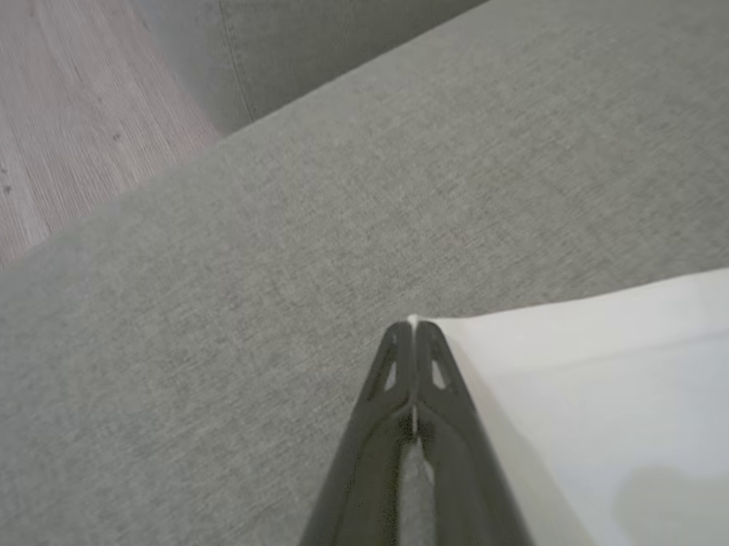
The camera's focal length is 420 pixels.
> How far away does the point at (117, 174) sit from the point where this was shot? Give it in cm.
58.5
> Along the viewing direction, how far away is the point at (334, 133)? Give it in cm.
14.7
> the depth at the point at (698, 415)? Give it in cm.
8.9
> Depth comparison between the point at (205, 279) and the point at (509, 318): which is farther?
point at (205, 279)
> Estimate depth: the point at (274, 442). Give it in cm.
10.5
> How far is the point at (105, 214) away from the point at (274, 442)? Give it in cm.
10.4
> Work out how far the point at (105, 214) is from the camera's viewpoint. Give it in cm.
15.5
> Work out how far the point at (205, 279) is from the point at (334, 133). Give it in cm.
6.4
